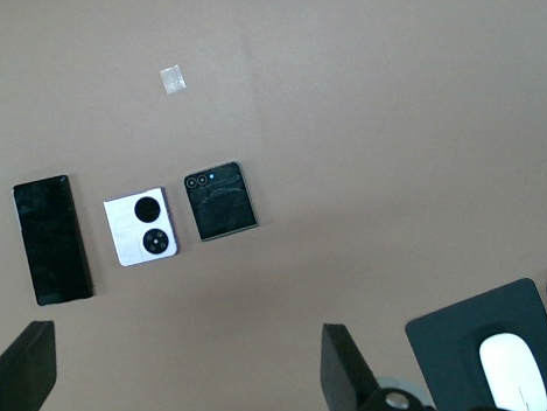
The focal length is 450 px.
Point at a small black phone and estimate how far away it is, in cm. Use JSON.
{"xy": [44, 204], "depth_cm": 55.8}
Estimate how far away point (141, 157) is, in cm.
55.6
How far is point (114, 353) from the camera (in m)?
0.570
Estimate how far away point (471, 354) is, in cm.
54.1
